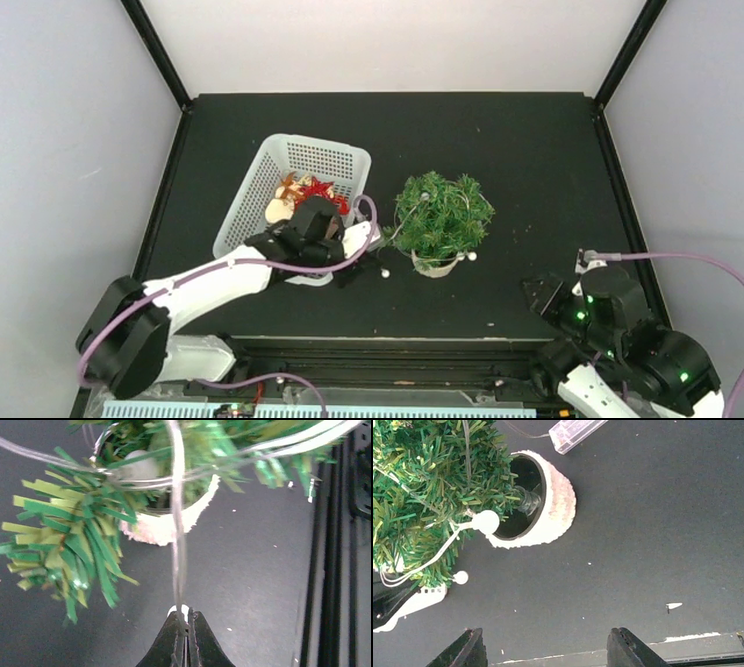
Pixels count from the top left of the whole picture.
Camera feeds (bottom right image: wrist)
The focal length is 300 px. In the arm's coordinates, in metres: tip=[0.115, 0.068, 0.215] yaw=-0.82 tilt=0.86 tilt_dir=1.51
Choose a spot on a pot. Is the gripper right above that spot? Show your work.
Pot: at (552, 510)
Spot straight below the gripper: (696, 602)
Error right in the picture ≈ -0.116 m
Error up in the picture ≈ 0.090 m
Picture right, in the arm's axes = (cos(yaw), sin(yaw)) = (cos(-0.82), sin(-0.82)) = (0.682, -0.731)
Picture up, in the arm's axes = (-sin(yaw), cos(yaw)) = (0.731, 0.682)
Move = error right × picture right + error up × picture up = -0.116 × (0.682, -0.731) + 0.090 × (0.731, 0.682) = (-0.013, 0.146) m
New position = tip + move = (0.115, 0.068) + (-0.013, 0.146) = (0.102, 0.214) m
Distance to move = √((-0.013)² + 0.146²) = 0.147 m
Lined up (within 0.02 m)? 0.147 ≥ 0.02, so no
